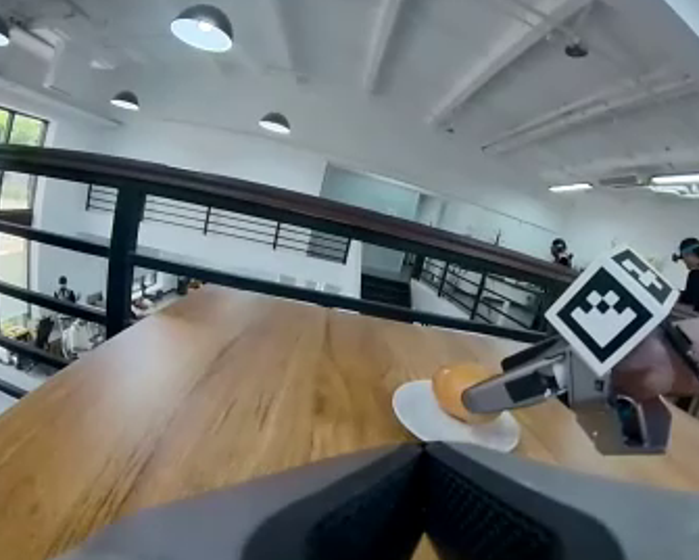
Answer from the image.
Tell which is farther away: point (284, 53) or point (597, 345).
point (284, 53)

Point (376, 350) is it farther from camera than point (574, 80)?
no

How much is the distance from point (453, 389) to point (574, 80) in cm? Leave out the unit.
460.0

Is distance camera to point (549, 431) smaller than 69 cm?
yes

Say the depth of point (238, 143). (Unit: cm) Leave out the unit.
609.5

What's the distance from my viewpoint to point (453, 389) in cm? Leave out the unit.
33.1

